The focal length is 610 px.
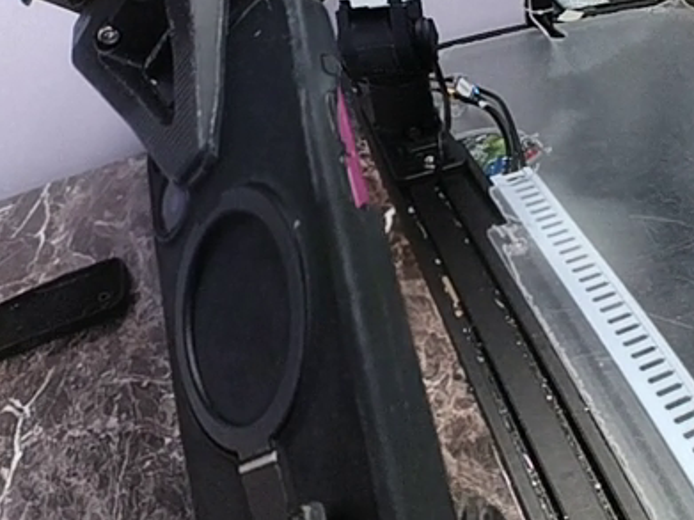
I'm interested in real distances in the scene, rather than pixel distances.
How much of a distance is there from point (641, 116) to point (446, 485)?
0.567 metres

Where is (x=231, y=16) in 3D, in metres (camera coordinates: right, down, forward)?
(-0.032, -0.065, 0.154)

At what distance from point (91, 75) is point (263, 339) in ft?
0.356

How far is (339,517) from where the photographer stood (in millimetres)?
97

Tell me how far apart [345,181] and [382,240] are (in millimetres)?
13

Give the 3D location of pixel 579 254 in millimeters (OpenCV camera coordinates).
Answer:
(171, -2, 427)

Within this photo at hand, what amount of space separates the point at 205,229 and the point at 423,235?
372mm

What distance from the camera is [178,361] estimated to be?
138 millimetres

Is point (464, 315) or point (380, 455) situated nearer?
point (380, 455)

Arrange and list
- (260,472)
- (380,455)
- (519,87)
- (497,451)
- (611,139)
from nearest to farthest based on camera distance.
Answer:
(380,455), (260,472), (497,451), (611,139), (519,87)

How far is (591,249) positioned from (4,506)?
46.6 centimetres

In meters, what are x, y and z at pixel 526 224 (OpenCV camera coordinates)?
(0.142, -0.027, 0.468)

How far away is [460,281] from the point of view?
0.441m

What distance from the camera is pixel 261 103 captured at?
127 millimetres

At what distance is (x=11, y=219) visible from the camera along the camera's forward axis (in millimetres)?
682

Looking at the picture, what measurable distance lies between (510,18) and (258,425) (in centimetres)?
79.5

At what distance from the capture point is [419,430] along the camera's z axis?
95 millimetres

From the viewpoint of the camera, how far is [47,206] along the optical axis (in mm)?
686

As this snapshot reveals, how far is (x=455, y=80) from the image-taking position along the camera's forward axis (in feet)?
2.083

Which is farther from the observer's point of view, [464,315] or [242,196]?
[464,315]

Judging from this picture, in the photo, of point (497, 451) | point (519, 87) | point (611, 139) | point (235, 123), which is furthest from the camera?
point (519, 87)

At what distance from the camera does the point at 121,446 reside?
38.8 cm

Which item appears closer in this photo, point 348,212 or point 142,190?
point 348,212
